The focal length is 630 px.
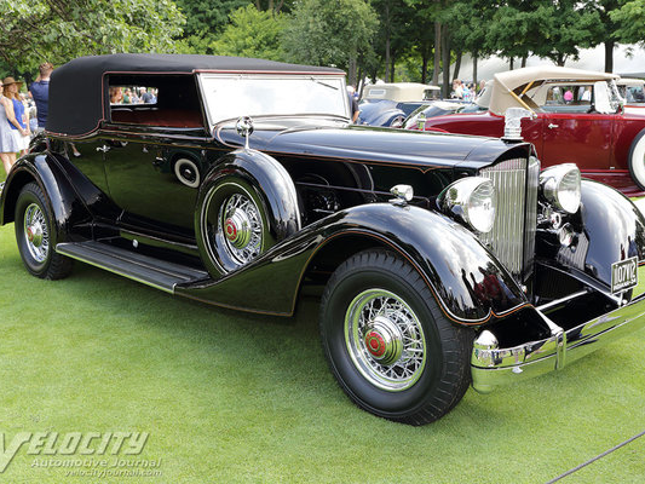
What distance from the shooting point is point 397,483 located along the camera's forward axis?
99.9 inches

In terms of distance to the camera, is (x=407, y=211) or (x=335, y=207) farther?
(x=335, y=207)

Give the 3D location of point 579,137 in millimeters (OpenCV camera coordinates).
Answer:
(3462, -1412, 8526)

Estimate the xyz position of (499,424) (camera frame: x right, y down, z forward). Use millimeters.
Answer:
(842, 868, 3015)

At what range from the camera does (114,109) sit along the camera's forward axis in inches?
211

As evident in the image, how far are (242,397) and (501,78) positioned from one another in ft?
24.1

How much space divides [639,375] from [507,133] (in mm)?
1527

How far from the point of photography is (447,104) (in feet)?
46.3

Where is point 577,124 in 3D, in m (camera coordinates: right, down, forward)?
(3.44, -1.59, 8.52)

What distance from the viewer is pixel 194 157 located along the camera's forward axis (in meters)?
4.32

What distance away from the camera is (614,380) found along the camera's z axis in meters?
3.44

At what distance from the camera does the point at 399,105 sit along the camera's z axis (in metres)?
17.4

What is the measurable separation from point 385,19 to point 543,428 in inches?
1488

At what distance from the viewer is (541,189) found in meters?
3.66

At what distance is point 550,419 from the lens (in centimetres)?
305

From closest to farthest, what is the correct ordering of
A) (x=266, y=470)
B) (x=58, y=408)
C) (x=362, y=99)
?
(x=266, y=470), (x=58, y=408), (x=362, y=99)

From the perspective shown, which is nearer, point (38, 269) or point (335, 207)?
point (335, 207)

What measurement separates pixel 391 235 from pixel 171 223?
2.36 m

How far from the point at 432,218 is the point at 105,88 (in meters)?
3.11

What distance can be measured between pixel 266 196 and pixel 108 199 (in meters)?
2.15

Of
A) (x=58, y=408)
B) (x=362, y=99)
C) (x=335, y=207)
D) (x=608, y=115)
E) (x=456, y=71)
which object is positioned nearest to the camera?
(x=58, y=408)

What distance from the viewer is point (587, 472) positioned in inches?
101
